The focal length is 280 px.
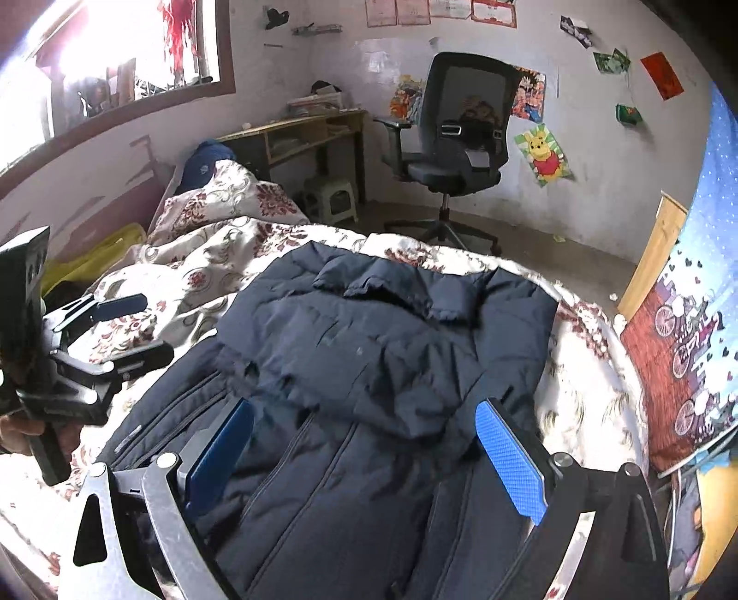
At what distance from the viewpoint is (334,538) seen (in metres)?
0.215

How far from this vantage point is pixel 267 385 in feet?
1.156

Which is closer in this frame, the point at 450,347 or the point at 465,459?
the point at 465,459

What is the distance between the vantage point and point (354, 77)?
1384 millimetres

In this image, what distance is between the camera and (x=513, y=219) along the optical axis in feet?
5.692

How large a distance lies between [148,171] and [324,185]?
102.8 cm

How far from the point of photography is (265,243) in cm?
68.1

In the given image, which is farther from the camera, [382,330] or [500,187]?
[500,187]

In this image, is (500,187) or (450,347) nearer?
(450,347)

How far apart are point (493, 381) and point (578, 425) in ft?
0.483

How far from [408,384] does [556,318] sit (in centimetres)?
30.3

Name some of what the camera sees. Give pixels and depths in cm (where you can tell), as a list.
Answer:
- black mesh office chair (461, 138)
- jacket (507, 339): 36.6 cm

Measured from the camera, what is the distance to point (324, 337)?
34.7cm

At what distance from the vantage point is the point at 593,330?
15.52 inches

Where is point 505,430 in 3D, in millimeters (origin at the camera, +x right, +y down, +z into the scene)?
(49, 38, 84)

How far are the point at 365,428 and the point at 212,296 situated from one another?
40.3 centimetres

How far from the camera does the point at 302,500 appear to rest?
0.842 feet

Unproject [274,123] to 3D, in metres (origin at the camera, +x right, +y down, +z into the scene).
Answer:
(-0.397, -0.883, 0.990)
